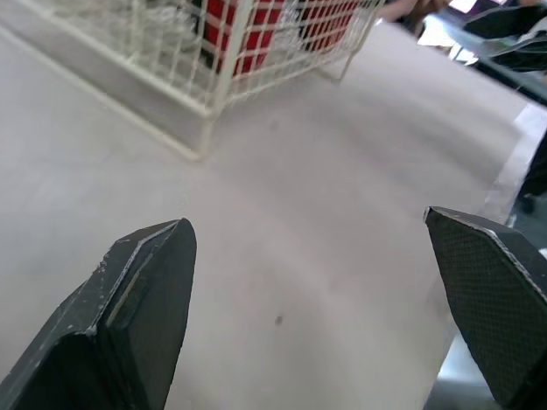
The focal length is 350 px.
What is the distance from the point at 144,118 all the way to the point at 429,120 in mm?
312

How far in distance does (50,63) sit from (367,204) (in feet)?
0.740

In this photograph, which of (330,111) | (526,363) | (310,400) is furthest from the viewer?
(330,111)

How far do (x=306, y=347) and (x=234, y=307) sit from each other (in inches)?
1.24

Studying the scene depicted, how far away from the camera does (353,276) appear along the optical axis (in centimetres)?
16.7

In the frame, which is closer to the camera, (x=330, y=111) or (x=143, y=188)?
(x=143, y=188)

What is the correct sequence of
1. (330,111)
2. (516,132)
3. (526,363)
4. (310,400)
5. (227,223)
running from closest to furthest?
(526,363) < (310,400) < (227,223) < (330,111) < (516,132)

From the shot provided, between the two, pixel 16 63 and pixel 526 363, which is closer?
pixel 526 363

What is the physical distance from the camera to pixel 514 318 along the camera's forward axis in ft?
0.211

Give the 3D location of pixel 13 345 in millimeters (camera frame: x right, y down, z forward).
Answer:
(-76, 41, 102)

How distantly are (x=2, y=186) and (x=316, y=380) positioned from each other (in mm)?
148

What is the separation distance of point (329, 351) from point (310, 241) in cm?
5.8

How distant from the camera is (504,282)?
0.066 meters

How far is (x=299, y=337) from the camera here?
0.440 feet

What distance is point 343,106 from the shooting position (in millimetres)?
337

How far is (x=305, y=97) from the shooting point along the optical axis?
1.058 ft

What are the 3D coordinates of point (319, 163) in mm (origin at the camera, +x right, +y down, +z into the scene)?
(33, -29, 241)

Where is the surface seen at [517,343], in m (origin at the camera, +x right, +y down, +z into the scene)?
(0.045, 0.026, 0.063)

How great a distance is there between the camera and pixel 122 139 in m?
0.194

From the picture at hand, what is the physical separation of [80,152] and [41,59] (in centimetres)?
10.0

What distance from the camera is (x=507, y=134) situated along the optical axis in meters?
0.437

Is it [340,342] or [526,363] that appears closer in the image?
[526,363]

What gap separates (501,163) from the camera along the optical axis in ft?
1.172
